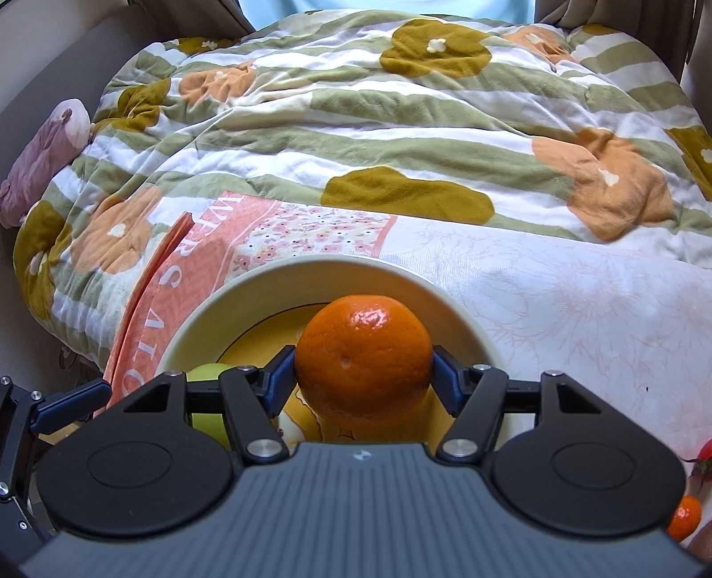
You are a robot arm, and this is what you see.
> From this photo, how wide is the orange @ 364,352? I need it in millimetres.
52 mm
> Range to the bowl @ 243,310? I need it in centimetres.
19.2 cm
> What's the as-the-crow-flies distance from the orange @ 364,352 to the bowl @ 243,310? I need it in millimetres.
106 mm
